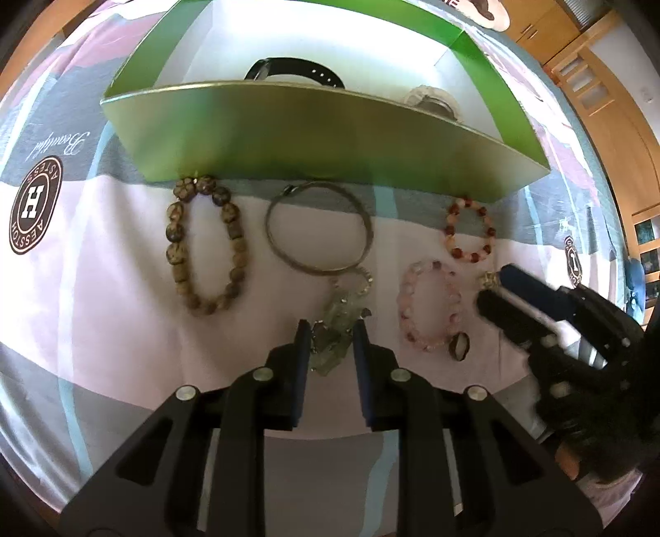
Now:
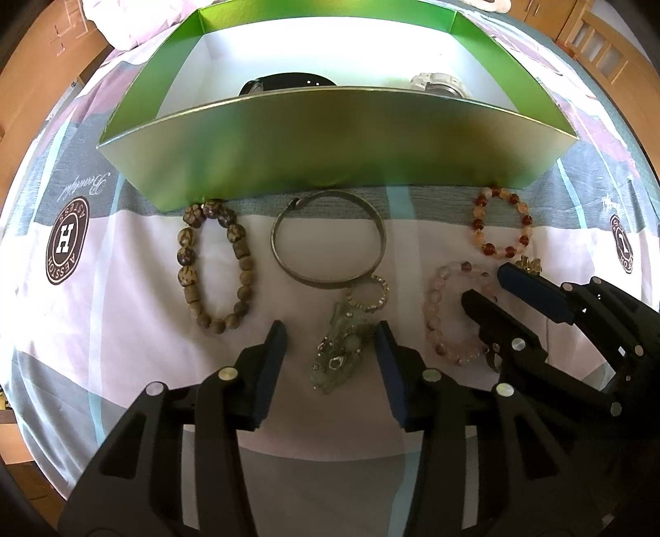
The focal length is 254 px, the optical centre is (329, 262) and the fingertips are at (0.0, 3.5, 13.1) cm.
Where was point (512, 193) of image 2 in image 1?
[481, 206]
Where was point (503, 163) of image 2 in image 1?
[478, 180]
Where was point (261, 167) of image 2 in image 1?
[259, 151]
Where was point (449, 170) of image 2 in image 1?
[431, 180]
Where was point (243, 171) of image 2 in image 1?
[240, 152]
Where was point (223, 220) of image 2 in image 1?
[217, 198]
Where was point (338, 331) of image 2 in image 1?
[332, 316]
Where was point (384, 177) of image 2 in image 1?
[373, 177]
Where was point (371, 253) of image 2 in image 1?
[358, 246]
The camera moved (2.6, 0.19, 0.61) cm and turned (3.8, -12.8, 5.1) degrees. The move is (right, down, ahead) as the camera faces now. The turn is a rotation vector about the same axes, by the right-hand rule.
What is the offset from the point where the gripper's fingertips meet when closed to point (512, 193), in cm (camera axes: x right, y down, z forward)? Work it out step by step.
In image 1: (481, 206)
Lens distortion: too large to triangulate
Estimated depth ≈ 15.4 cm
Right of the camera ≈ 14.2 cm
Down from the camera ≈ -5.3 cm
From the fingertips = (right, down, depth) - fingertips = (14.2, -5.3, 15.4) - (0.0, 3.5, 13.1) = (14.2, -8.8, 2.3) cm
If I closed now, would that point be between the fingertips? no
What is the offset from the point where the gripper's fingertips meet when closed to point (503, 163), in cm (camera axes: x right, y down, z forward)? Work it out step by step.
In image 1: (478, 180)
Lens distortion: too large to triangulate
Estimated depth ≈ 12.5 cm
Right of the camera ≈ 11.1 cm
Down from the camera ≈ -6.3 cm
From the fingertips = (right, down, depth) - fingertips = (11.1, -6.3, 12.5) - (0.0, 3.5, 13.1) = (11.1, -9.8, -0.6) cm
If I closed now, would that point be between the fingertips? no
